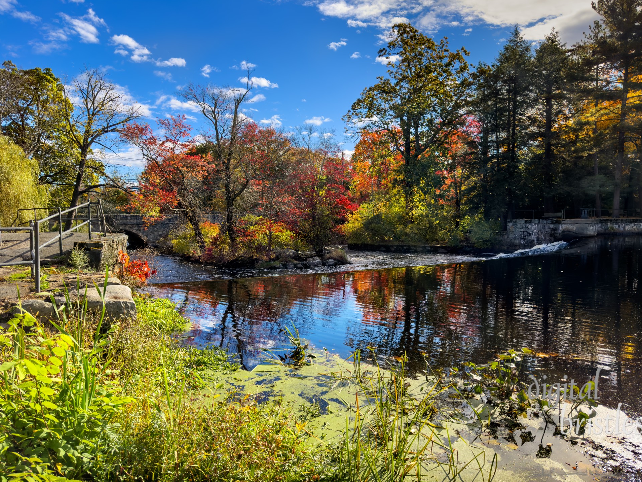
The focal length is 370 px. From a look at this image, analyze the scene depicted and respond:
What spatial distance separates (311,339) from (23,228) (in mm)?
3974

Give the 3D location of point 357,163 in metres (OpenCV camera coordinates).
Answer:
(2.66, -5.56, 26.43)

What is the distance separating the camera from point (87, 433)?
1908 mm

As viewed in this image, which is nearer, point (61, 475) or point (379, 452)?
point (61, 475)

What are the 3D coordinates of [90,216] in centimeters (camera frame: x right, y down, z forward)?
(-503, -53, 811)

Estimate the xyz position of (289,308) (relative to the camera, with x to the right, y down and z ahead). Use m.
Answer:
(-0.66, 1.41, 7.71)

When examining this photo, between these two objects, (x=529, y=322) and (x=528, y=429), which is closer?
(x=528, y=429)

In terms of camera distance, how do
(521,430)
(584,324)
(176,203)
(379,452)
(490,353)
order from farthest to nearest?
(176,203)
(584,324)
(490,353)
(521,430)
(379,452)

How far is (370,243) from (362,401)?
59.6ft

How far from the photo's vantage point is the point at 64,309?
391 centimetres

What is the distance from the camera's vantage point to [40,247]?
16.7ft

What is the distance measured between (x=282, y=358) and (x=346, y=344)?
1125mm

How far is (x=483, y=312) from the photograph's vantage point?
7.26m

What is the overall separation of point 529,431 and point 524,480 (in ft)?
2.16

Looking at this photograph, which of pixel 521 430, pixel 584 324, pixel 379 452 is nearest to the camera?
pixel 379 452

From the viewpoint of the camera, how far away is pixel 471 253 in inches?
775

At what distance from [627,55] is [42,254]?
30933 mm

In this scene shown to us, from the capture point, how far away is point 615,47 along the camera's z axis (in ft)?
73.4

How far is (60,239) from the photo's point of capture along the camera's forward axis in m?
6.31

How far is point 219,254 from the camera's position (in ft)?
50.8

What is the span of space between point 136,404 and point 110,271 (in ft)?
19.7

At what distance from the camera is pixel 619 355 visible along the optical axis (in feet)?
15.6

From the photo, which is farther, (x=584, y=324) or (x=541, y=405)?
(x=584, y=324)
